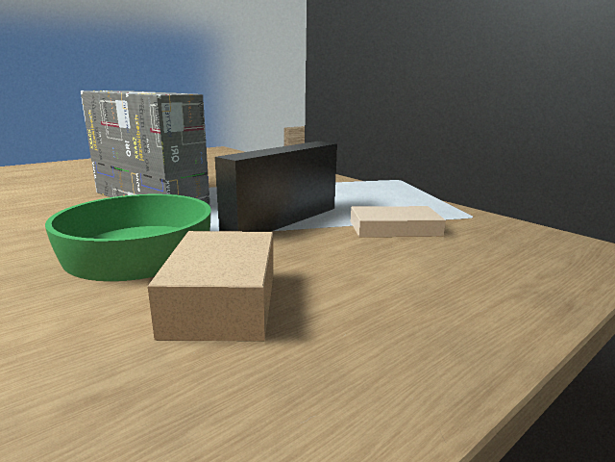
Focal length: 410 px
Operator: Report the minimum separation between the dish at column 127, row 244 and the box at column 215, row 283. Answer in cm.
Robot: 1.0
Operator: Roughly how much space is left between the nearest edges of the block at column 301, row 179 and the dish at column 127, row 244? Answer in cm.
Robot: 1.1
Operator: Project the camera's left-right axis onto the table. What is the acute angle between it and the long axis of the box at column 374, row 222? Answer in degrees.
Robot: 5
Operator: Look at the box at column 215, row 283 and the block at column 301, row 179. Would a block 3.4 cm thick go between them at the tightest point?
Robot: Yes
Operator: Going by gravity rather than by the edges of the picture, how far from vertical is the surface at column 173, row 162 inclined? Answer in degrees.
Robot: 0
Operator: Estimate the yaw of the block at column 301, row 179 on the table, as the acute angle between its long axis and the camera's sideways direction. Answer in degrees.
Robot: 50
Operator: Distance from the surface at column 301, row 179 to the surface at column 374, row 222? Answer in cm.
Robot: 9.9
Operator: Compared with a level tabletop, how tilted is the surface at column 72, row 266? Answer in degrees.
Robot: 77
